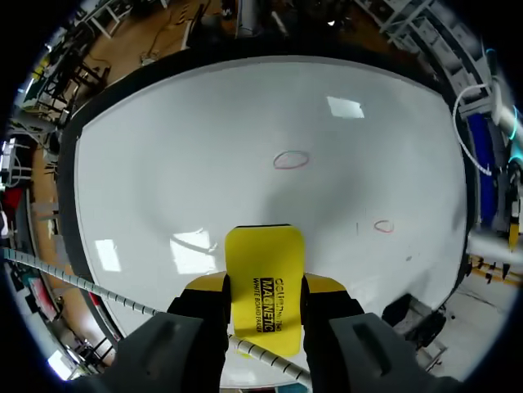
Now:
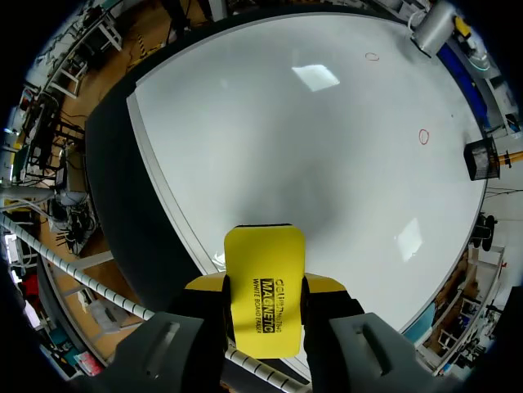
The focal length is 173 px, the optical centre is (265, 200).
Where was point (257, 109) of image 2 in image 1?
[118, 213]
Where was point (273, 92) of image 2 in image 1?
[130, 202]
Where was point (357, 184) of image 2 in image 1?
[166, 297]
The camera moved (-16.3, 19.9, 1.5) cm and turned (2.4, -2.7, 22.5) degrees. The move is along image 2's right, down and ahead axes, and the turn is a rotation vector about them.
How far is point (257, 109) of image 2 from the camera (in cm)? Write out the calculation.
In image 1: (118, 213)
Lens distortion: too large to triangulate
Depth by eye ≈ 16.7 cm
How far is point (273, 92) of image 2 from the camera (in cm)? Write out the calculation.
In image 1: (130, 202)
Lens distortion: too large to triangulate
Depth by eye ≈ 16.8 cm
